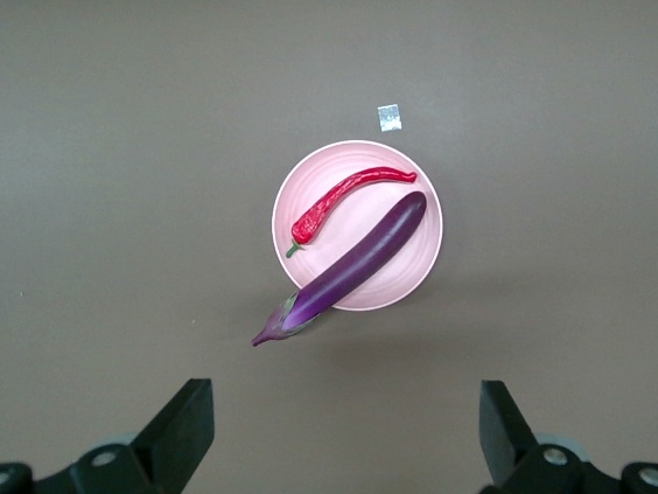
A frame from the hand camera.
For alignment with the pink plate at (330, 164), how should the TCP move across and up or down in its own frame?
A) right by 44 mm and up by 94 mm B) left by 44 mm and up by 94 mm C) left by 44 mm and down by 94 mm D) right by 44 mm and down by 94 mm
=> B
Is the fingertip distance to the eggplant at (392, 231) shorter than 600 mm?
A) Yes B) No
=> A
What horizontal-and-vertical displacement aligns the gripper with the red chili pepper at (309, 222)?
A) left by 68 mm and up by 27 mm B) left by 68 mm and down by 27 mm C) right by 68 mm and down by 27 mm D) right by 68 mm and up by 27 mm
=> A
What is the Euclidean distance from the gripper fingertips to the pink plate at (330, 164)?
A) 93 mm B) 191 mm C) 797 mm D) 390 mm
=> D
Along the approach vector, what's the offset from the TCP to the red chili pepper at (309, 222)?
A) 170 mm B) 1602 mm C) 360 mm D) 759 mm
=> C
